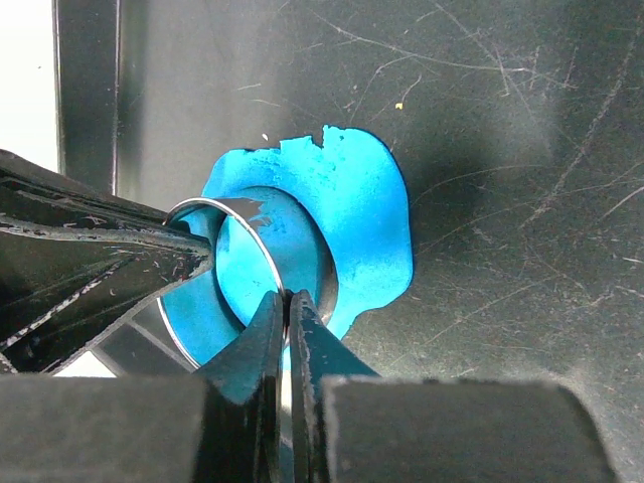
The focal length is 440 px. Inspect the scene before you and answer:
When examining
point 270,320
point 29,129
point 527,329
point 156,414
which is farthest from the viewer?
point 29,129

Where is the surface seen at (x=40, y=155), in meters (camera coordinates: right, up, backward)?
(-0.185, 0.057, -0.268)

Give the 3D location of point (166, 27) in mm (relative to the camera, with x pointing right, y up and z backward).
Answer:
(-69, 94, -184)

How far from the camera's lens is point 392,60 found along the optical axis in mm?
137

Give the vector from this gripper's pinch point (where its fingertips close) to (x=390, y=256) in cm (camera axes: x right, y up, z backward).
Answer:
(3.6, 1.3, -0.5)

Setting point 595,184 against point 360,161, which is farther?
point 360,161

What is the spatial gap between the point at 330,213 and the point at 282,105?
0.147 ft

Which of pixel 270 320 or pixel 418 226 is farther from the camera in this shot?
pixel 418 226

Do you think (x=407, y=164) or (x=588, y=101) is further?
(x=407, y=164)

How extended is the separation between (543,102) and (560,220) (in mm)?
32

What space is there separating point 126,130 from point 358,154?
0.441 feet

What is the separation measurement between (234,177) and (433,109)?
8.5 cm

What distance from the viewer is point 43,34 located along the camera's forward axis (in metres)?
0.238

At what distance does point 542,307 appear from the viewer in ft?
0.428

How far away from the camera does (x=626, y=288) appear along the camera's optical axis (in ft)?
0.389

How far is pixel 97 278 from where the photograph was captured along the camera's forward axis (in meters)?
0.142

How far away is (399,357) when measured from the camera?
0.160 m

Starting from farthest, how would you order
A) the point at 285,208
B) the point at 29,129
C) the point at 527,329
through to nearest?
the point at 29,129, the point at 285,208, the point at 527,329

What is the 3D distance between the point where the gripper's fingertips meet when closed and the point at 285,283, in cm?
0.9

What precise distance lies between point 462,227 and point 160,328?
0.181 meters

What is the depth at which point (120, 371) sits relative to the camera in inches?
10.59

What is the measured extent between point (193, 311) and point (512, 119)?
5.39 inches

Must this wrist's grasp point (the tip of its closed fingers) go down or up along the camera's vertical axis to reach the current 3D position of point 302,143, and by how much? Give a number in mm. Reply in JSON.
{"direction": "up", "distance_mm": 55}

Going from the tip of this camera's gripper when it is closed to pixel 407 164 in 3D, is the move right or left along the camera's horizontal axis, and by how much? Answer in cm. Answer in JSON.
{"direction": "right", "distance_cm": 4.0}

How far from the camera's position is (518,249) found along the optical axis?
0.130 m

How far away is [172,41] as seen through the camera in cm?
18.4

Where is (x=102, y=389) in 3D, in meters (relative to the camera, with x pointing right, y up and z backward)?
(-0.017, -0.011, -0.032)
